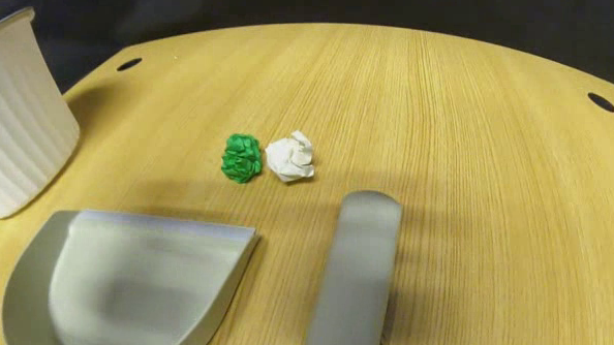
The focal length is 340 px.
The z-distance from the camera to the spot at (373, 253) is 168 mm.
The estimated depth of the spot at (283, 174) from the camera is 256 mm.
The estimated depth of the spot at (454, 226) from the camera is 224 mm.
